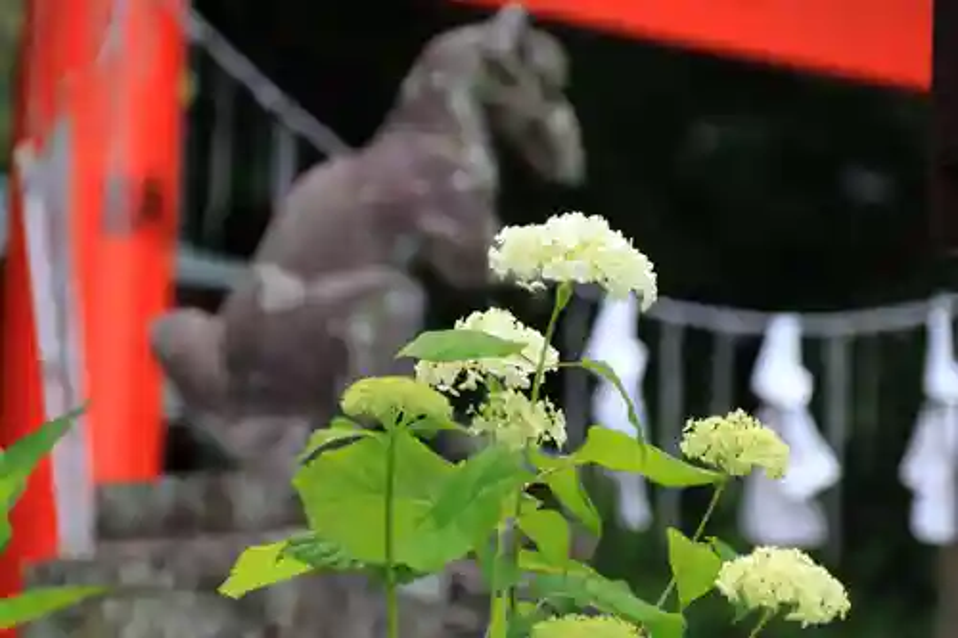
Query: Looking at the green leaf seen at (363, 501), how wide is it?
Options: 0.05 meters | 0.02 meters | 0.11 meters
Result: 0.11 meters
Query: What is the true length of the white paper streamer seen at (612, 403), not its size in pixels?
Options: 2.79 meters | 0.36 meters | 0.72 meters | 1.41 meters
Result: 0.36 meters
Query: How much distance separates the camera from the white hydrangea flower seen at (573, 255)?
Options: 0.30 meters | 0.15 meters | 1.28 meters | 0.62 meters
Result: 1.28 meters
Query: Between the green leaf seen at (363, 501) and the white paper streamer seen at (612, 403), which is at greater depth?
Options: the white paper streamer | the green leaf
Result: the white paper streamer
Query: Please tell me the depth of the plant stem seen at (696, 537) as seen from the camera.
Options: 0.38 meters | 2.56 meters | 1.36 meters | 0.72 meters
Result: 1.36 meters
Query: Measure longest side of the white hydrangea flower seen at (573, 255).
Options: 0.03 meters | 0.06 meters | 0.10 meters | 0.18 meters
Result: 0.10 meters
